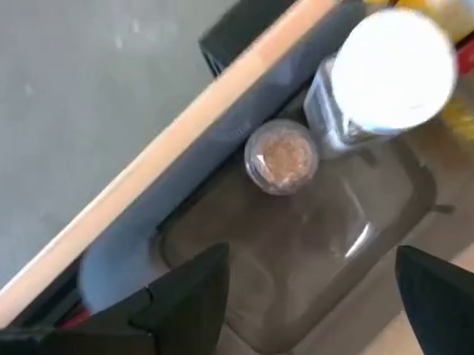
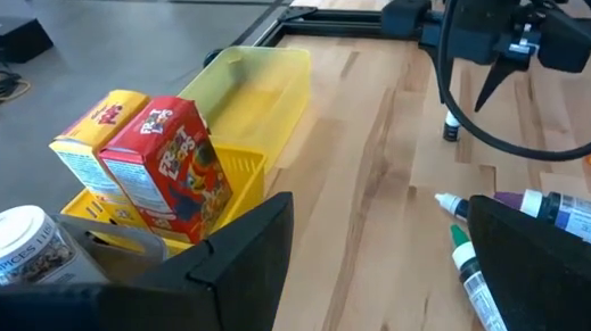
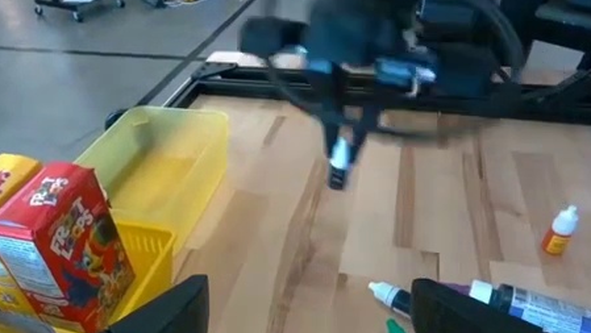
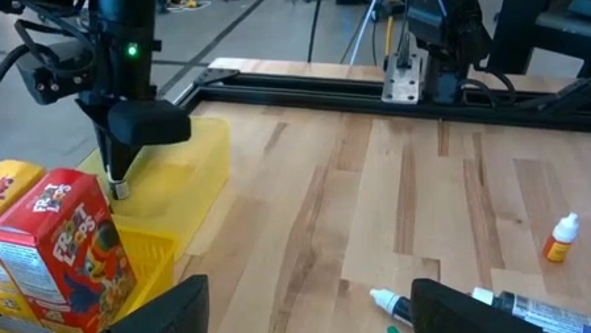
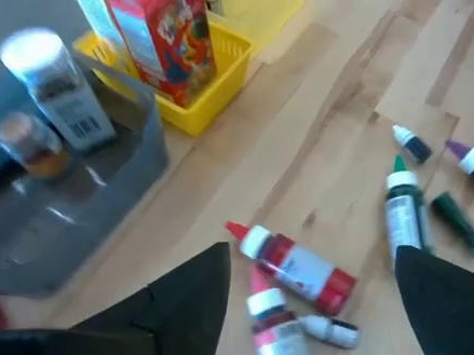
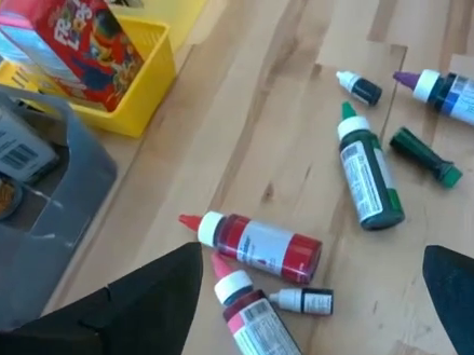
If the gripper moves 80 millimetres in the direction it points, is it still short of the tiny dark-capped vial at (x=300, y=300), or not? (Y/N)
Y
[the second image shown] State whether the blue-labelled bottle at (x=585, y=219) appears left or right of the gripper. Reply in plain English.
The answer is right.
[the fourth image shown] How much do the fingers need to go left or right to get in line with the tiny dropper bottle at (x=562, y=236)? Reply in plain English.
Probably 244 millimetres to the right.
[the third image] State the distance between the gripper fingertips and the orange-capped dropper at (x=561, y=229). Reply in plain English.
approx 358 millimetres
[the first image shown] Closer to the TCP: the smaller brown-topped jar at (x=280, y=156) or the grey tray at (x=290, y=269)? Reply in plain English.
The smaller brown-topped jar is closer.
